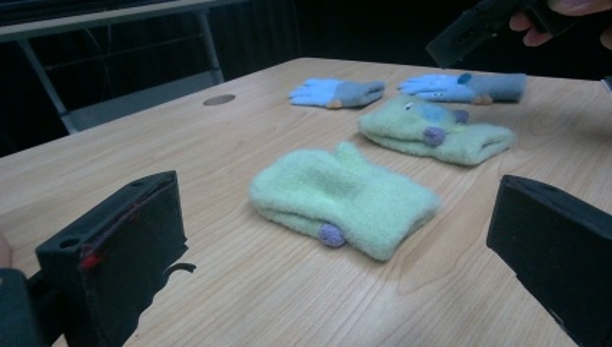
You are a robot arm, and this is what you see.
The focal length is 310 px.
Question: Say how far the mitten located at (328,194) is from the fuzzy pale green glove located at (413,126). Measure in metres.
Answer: 0.109 metres.

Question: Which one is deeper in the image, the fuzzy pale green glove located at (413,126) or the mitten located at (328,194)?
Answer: The fuzzy pale green glove.

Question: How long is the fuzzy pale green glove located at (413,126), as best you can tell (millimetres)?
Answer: 108 millimetres.

